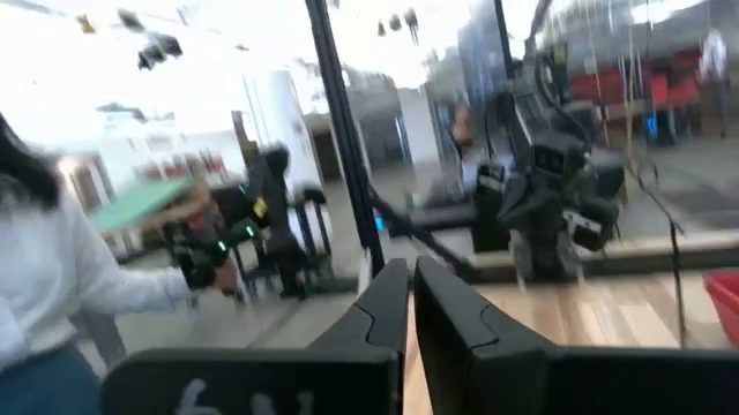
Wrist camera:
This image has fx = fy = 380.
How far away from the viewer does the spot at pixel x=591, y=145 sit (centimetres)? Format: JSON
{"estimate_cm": 51.0}
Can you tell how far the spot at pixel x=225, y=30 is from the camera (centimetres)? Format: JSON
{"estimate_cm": 402.7}
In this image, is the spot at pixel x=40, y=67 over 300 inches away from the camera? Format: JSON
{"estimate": false}
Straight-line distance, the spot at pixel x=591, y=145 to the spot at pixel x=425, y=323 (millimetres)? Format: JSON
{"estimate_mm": 523}
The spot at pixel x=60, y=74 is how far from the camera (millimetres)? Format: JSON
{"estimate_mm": 3398}
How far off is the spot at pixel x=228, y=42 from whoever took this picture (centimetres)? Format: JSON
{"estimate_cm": 408.8}
